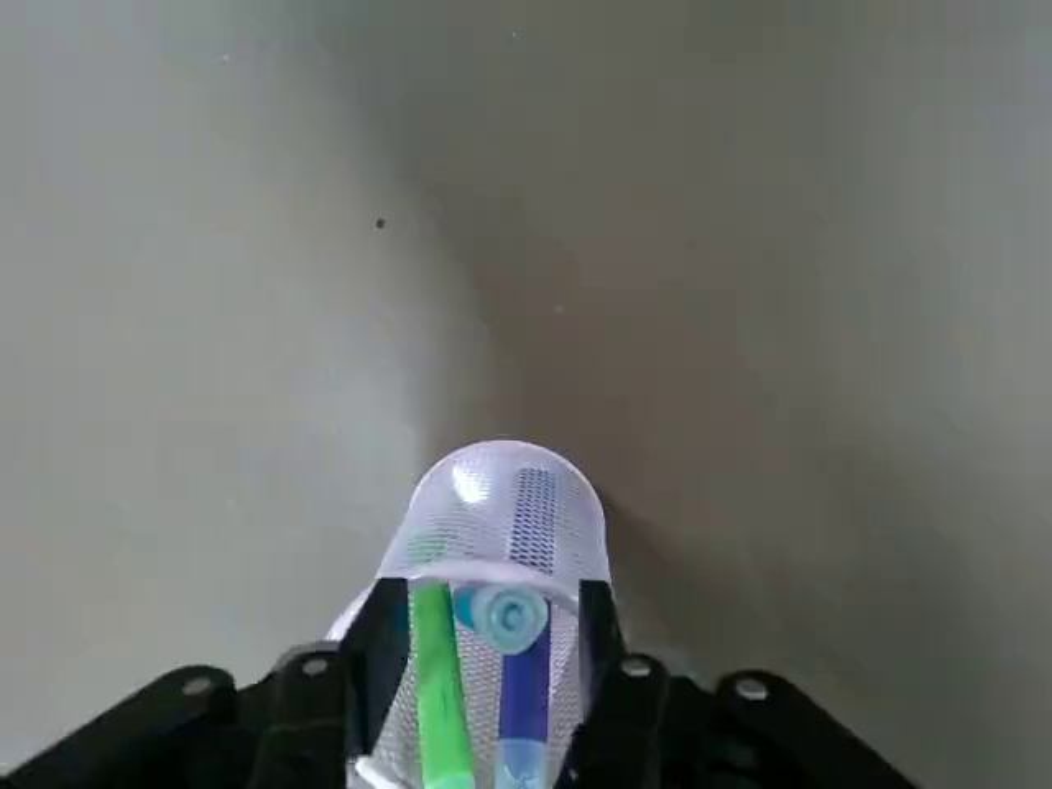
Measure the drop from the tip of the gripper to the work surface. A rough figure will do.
about 10 centimetres
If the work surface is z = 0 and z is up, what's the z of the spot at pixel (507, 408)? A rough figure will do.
about 0 centimetres
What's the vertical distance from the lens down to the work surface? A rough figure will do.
about 24 centimetres
